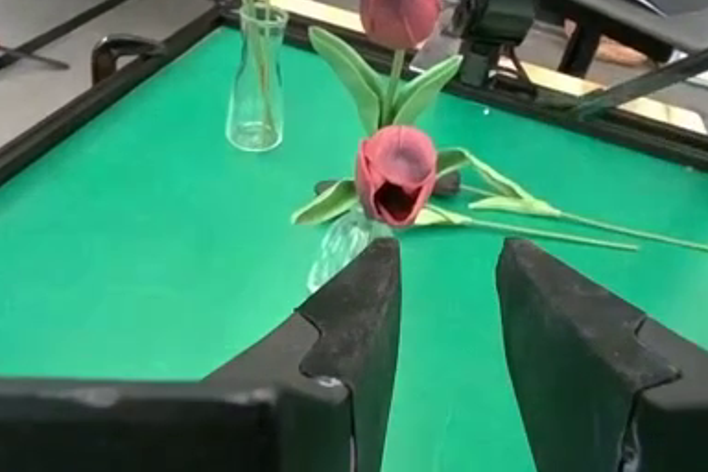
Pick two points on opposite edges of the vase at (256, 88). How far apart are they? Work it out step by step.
Physical size ≈ 15.9 cm
Endpoints: (254, 152), (259, 2)
Apparent size = √((259 − 254)² + (152 − 2)²) = 150 px
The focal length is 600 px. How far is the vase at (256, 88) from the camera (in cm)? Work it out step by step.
Depth = focal length × physical size ÷ apparent size = 600 × 15.9 ÷ 150 = 63.6 cm
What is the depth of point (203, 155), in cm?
61.6
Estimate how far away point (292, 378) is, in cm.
6.0
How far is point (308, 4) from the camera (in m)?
0.966
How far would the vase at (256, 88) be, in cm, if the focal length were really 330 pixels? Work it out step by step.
Depth = focal length × physical size ÷ apparent size = 330 × 15.9 ÷ 150 = 35.0 cm
